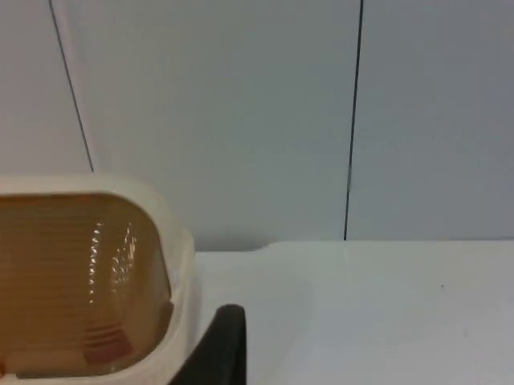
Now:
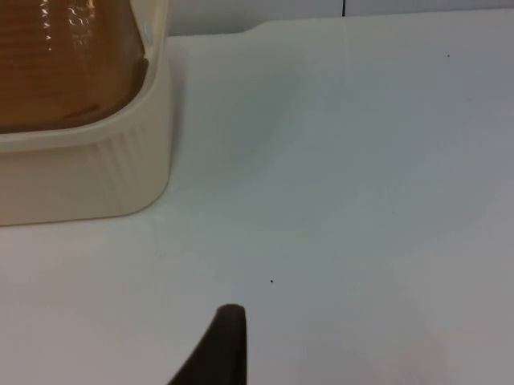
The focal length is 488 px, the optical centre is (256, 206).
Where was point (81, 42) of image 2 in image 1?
[120, 297]
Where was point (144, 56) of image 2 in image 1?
[171, 299]
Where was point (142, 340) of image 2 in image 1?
out of view
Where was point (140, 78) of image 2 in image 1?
[166, 321]
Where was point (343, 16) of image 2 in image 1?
[345, 240]
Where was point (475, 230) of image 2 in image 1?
out of view
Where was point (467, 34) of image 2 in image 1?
[456, 264]
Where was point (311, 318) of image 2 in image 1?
out of view
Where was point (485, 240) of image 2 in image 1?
out of view
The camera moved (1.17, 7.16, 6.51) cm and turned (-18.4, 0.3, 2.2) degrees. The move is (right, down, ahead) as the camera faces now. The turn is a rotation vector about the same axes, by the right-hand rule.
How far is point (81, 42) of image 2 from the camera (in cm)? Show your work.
In image 1: (120, 297)
Lens distortion: small
Corrected for the turn = (120, 297) rotated by (18.4, -0.3, -2.2) degrees = (119, 144)
Parallax in y = 144 − 42 = 102 px
Pixels from centre = 144 − 206 = -62 px
Depth = (focal length × move down − pixels from centre × move ahead) / parallax = (488 × 7.16 − (-62) × 6.51) / 102 = (3494.08 − (-403.62)) / 102 = 3897.7 / 102 = 38.2 cm
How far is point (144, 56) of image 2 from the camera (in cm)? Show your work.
In image 1: (171, 299)
Lens distortion: small
Corrected for the turn = (171, 299) rotated by (18.4, -0.3, -2.2) degrees = (170, 144)
Parallax in y = 144 − 56 = 88 px
Pixels from centre = 144 − 206 = -62 px
Depth = (focal length × move down − pixels from centre × move ahead) / parallax = (488 × 7.16 − (-62) × 6.51) / 88 = (3494.08 − (-403.62)) / 88 = 3897.7 / 88 = 44.3 cm
